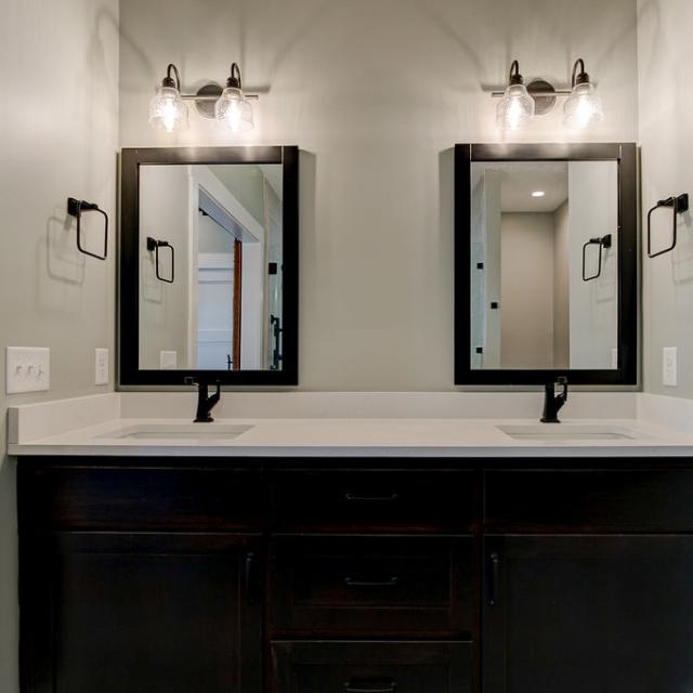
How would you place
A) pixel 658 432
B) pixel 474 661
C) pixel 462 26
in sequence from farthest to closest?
pixel 462 26 → pixel 658 432 → pixel 474 661

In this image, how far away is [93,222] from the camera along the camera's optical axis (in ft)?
5.37

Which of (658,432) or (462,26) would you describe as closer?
(658,432)

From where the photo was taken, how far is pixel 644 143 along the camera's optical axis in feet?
5.67

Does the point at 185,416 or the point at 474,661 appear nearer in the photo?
the point at 474,661

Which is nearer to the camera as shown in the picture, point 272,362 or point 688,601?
point 688,601

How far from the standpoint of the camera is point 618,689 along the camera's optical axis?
123 centimetres

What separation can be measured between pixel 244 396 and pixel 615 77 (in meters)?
1.87

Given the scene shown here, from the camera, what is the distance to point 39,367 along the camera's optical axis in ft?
4.42

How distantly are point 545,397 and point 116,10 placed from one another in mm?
2189

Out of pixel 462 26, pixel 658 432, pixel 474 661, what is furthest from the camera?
pixel 462 26

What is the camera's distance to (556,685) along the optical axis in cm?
123

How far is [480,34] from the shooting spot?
1.79 metres

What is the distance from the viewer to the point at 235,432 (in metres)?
1.62

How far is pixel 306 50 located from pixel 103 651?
2.10 metres

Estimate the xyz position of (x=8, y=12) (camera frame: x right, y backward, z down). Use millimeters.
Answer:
(-898, -1233, -887)

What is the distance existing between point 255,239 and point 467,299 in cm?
84

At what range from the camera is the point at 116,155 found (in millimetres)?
1795

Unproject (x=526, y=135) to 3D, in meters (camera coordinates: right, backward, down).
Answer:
(0.69, -1.78, -0.81)

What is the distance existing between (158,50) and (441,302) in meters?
1.47

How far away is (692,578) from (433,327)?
1.06m

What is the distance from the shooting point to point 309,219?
180 cm

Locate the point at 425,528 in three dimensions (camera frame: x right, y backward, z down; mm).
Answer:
(211, -1250, 491)
